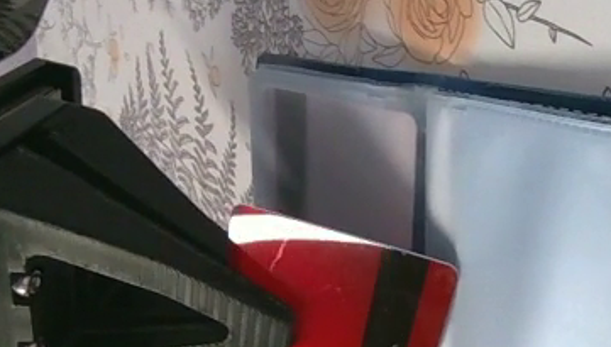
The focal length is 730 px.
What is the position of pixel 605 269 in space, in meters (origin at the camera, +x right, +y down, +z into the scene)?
(0.051, 0.016, 0.120)

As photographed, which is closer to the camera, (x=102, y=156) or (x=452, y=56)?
(x=452, y=56)

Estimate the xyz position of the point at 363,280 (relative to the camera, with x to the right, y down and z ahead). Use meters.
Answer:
(0.013, 0.025, 0.167)

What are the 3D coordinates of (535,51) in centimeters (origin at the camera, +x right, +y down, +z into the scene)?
(4.5, -2.4, 14.1)

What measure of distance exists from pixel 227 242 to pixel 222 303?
0.051 feet

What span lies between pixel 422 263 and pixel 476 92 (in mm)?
39

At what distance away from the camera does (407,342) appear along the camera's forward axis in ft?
0.555

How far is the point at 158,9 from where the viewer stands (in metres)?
0.314

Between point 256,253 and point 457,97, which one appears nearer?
point 457,97

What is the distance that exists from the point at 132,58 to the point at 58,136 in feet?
0.582

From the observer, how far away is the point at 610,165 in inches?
4.59

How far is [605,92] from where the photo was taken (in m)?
0.128

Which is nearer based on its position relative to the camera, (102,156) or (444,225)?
(444,225)

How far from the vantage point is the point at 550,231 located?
13.1cm

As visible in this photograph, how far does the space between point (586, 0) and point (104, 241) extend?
4.39 inches

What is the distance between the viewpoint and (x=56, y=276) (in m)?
0.179

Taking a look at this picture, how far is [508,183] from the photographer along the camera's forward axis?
0.139 meters

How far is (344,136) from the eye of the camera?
18.1 cm

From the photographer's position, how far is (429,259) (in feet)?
0.520

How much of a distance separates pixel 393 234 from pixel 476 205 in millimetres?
31

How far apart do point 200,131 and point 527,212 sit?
18.1 centimetres
